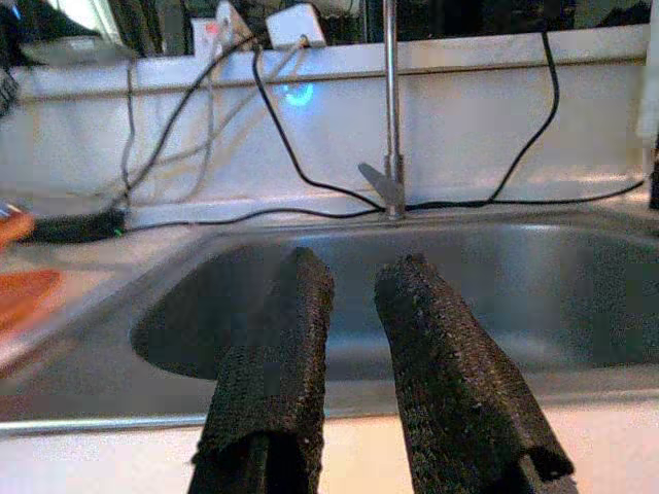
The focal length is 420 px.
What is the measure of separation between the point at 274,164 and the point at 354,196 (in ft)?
0.419

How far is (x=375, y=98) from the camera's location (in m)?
0.580

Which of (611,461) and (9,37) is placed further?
(9,37)

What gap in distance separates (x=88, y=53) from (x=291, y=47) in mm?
265

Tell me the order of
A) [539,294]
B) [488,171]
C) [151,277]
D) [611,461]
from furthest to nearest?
[488,171], [539,294], [151,277], [611,461]

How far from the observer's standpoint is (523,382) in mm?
64

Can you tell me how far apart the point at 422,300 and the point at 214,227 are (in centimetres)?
54.9

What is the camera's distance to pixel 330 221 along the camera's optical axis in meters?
0.593

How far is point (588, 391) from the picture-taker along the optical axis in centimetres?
16.5

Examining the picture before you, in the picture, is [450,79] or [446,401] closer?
[446,401]

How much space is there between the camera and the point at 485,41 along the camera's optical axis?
546mm

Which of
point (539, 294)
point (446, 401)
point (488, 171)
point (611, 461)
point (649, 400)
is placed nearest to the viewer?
point (446, 401)

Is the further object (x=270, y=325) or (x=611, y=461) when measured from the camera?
(x=611, y=461)

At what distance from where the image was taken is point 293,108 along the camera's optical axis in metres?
0.587

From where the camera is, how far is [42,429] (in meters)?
0.168

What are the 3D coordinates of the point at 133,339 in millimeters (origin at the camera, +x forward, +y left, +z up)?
(270, 129, -65)

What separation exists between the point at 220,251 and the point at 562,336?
1.401 ft

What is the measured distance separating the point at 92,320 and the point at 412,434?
280mm

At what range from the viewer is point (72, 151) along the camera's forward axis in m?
0.605

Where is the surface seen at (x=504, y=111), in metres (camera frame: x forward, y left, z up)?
(0.589, -0.252, 0.186)

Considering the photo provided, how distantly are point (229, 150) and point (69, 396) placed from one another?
45.8 centimetres

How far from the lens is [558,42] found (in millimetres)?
541

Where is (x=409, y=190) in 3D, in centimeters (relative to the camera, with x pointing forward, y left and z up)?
(62.4, -12.2, 7.6)
